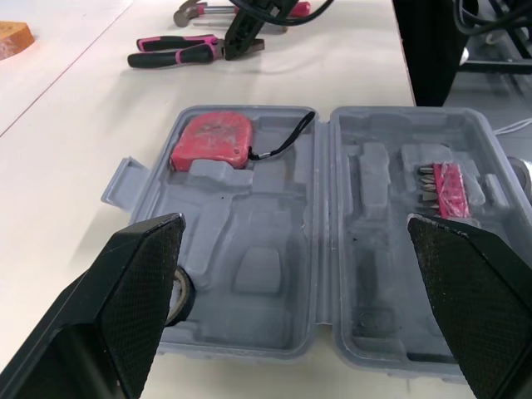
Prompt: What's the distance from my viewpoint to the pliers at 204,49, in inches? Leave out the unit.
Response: 14.2

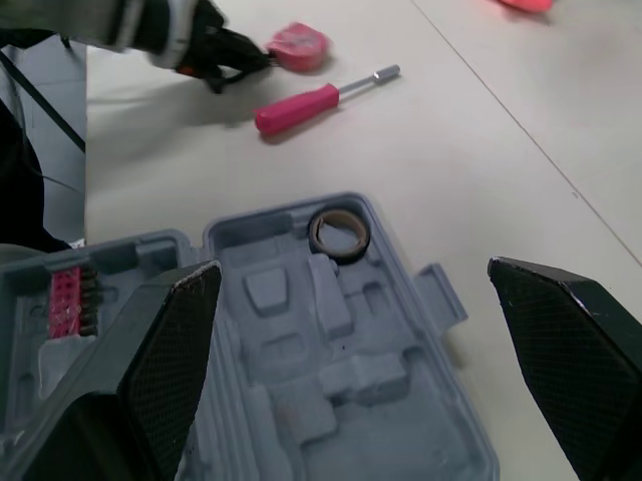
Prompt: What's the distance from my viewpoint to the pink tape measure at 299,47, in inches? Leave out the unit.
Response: 15.6

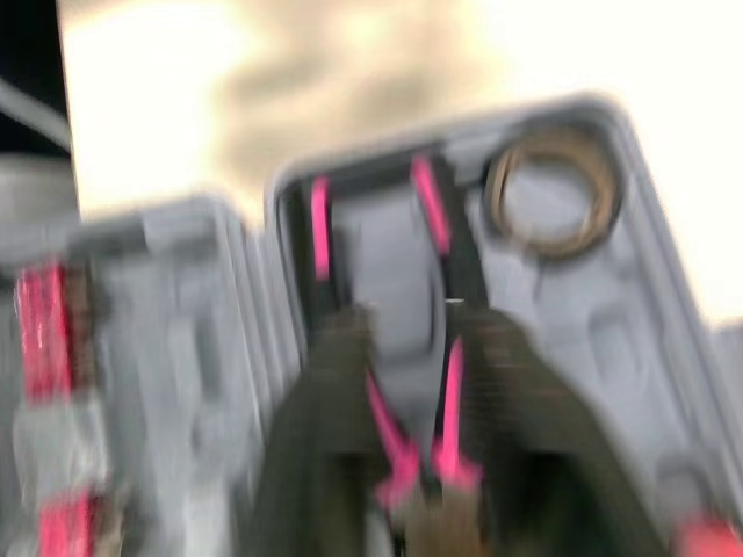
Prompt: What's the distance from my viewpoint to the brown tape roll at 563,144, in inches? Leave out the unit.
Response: 5.9

